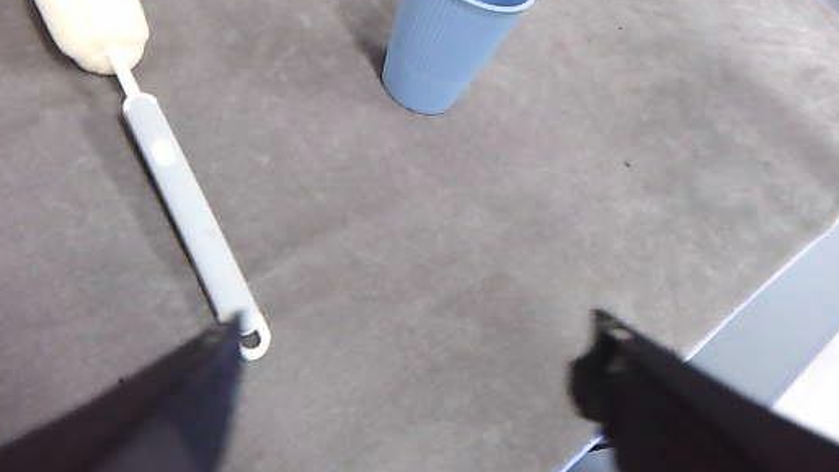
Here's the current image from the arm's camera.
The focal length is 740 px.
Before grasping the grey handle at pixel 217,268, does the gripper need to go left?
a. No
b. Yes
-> b. Yes
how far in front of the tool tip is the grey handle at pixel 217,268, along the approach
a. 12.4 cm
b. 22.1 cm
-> b. 22.1 cm
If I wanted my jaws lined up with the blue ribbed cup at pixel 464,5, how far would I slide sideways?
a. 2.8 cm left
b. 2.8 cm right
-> b. 2.8 cm right
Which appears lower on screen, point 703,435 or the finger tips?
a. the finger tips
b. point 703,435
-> b. point 703,435
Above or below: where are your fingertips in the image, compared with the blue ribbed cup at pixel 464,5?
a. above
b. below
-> b. below
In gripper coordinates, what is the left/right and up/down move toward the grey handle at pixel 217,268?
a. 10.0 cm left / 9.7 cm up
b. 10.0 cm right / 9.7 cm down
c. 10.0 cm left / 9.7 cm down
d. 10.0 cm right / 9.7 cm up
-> c. 10.0 cm left / 9.7 cm down
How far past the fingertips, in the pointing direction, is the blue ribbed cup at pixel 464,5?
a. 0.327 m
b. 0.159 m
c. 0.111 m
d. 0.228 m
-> a. 0.327 m
